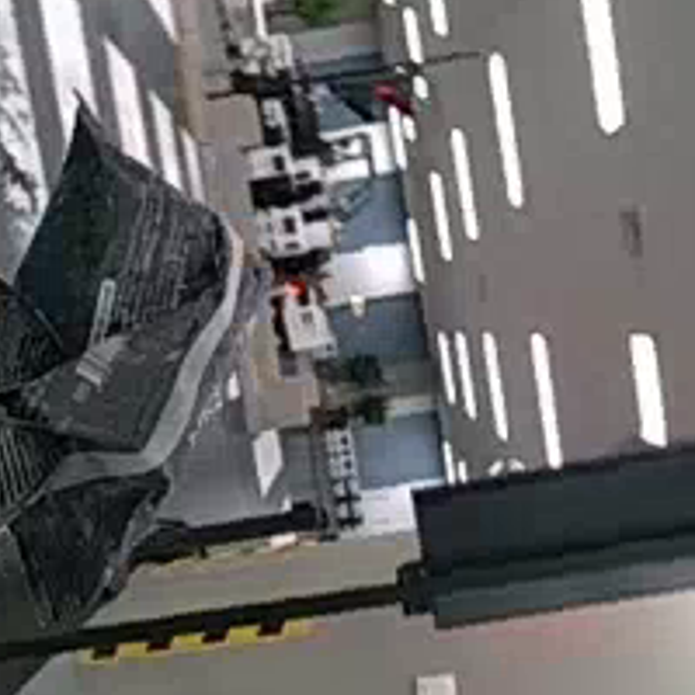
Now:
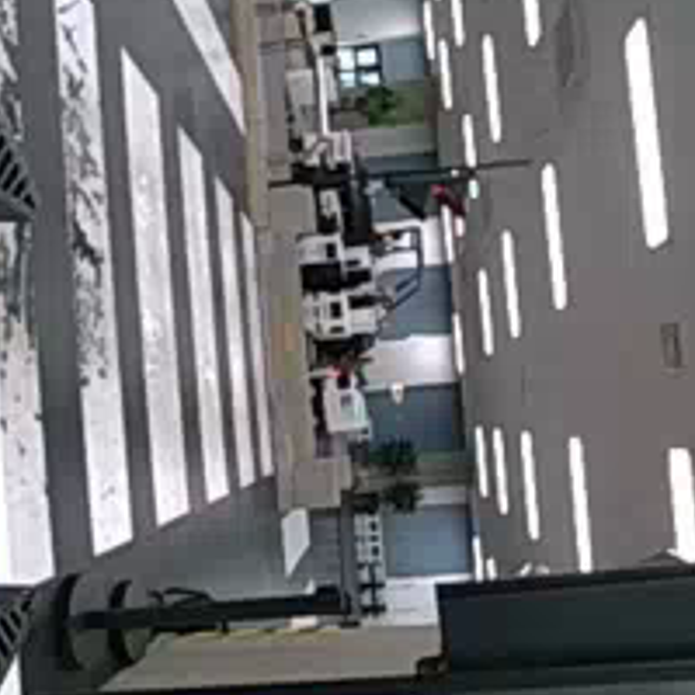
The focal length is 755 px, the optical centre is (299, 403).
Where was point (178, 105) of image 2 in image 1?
[103, 14]
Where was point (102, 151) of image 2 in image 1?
[22, 66]
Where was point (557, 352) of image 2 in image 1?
[517, 251]
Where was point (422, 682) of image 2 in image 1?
[405, 588]
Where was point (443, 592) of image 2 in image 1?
[418, 498]
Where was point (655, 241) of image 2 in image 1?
[610, 126]
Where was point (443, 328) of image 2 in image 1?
[398, 236]
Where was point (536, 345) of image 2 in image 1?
[495, 245]
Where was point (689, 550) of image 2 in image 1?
[657, 436]
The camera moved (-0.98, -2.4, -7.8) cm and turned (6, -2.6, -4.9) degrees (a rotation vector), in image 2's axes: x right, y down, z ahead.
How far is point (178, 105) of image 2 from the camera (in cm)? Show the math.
Same point in image 1: (103, 14)
Lens distortion: small
With the camera's turn undone = (103, 14) rotated by (-6, 2.6, 4.9) degrees = (176, 100)
Shift in y = 100 - 105 = -5 px, too small to triangulate
Estimated depth: about 445.4 cm
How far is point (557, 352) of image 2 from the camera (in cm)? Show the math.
Same point in image 1: (517, 251)
Lens distortion: small
With the camera's turn undone = (517, 251) rotated by (-6, 2.6, 4.9) degrees = (560, 351)
Shift in x = 560 - 557 = 3 px, too small to triangulate
Estimated depth: about 688.3 cm
